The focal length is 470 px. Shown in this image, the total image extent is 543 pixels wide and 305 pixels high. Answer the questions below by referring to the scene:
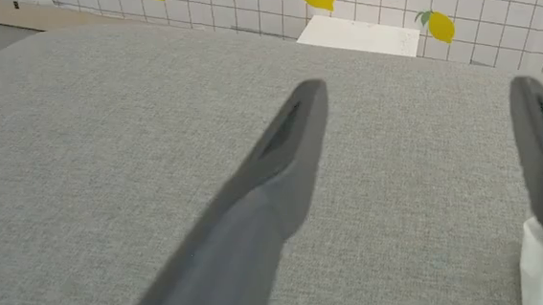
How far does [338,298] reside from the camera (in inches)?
9.26

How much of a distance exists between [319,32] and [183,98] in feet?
1.911

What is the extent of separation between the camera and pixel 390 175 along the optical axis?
28.9 centimetres

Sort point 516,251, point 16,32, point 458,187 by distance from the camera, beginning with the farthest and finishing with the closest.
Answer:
1. point 16,32
2. point 458,187
3. point 516,251

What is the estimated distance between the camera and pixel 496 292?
22.4 centimetres

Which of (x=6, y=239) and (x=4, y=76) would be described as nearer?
(x=6, y=239)

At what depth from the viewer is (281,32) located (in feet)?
3.286

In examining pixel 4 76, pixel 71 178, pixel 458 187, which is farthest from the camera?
pixel 4 76

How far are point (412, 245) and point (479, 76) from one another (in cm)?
19.9

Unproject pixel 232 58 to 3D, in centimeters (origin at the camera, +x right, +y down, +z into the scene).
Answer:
(-3.4, -8.1, 42.1)

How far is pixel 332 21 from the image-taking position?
0.934 m

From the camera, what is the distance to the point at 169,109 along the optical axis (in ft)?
1.194

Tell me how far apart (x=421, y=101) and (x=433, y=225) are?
0.403 feet

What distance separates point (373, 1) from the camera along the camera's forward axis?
2.914ft

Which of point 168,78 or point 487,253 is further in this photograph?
point 168,78

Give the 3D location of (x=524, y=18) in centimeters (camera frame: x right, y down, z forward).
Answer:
(47.4, -24.9, 80.1)

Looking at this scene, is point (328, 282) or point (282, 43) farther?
point (282, 43)

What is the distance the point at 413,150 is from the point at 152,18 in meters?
0.895

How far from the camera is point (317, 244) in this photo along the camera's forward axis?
0.259 meters

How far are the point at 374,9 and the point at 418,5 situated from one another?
0.088 meters

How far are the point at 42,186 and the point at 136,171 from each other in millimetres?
49

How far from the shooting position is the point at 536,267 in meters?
0.230

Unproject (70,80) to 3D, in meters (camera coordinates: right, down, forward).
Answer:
(-0.151, -0.058, 0.407)
